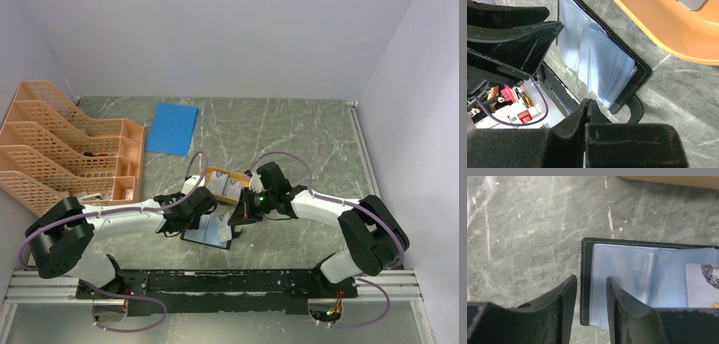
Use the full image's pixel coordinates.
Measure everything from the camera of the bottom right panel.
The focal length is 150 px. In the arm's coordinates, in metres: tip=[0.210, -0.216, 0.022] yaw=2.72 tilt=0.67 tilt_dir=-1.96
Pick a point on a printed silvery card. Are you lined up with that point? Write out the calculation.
Printed silvery card: pixel (715, 284)
Where the gripper would land if lowered straight down: (592, 273)
Gap right in the image: about 0.102 m
Gap up in the image: about 0.005 m, ignoring height (the point only appears below the landing spot because of the viewpoint)
Image right, in the arm's axes = (cos(yaw), sin(yaw)) = (cos(2.72), sin(2.72)) = (-0.912, 0.409)
Image up, in the arm's axes = (-sin(yaw), cos(yaw)) = (-0.409, -0.912)
Move = gap right * image right + gap up * image up = 0.102 * (-0.912, 0.409) + 0.005 * (-0.409, -0.912) = (-0.095, 0.037) m
New position = tip + move = (0.210, -0.216) + (-0.095, 0.037) = (0.115, -0.179) m
Length of the move = sqrt((-0.095)^2 + 0.037^2) = 0.102 m
Lined up (within 0.02 m)? 0.102 >= 0.02, so no
